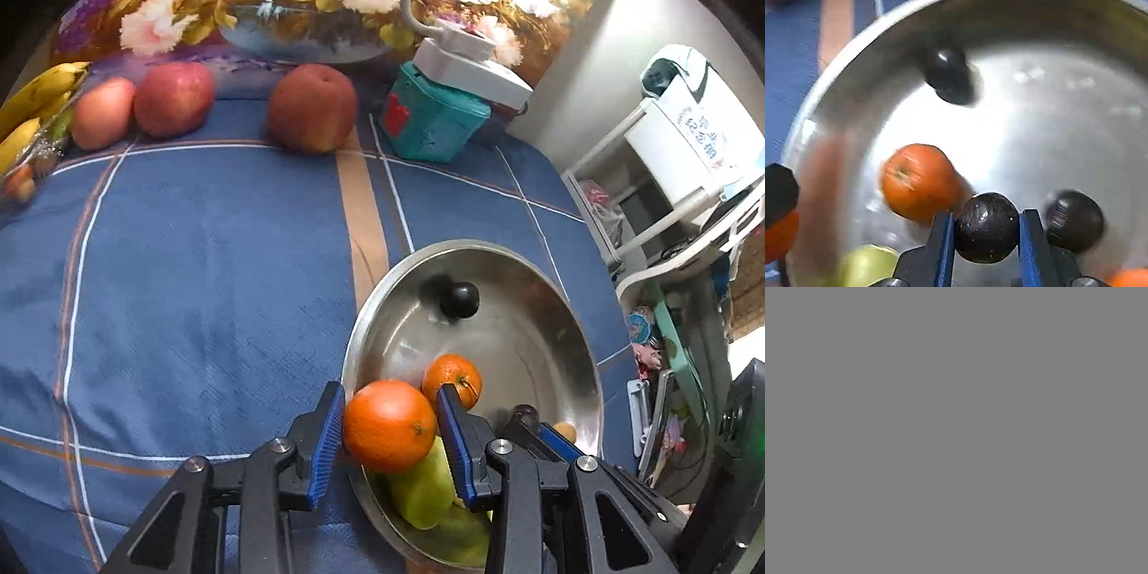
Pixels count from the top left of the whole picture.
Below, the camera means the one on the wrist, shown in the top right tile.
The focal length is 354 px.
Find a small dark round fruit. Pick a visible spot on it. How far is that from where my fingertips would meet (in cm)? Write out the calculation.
Where the fingertips would meet: at (985, 226), depth ≈ 12.9 cm
Small dark round fruit: at (986, 228), depth ≈ 11.8 cm
Forward = object depth − fingertip depth = 11.8 − 12.9 = -1.1 cm
Right of the fingertips ≈ 0.1 cm
Down from the fingertips ≈ -0.2 cm
Total distance = √(forward² + right² + down²) = √((-1.1)² + 0.1² + (-0.2)²) = 1.1 cm
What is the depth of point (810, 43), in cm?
22.8
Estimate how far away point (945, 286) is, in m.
0.09
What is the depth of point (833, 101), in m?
0.18
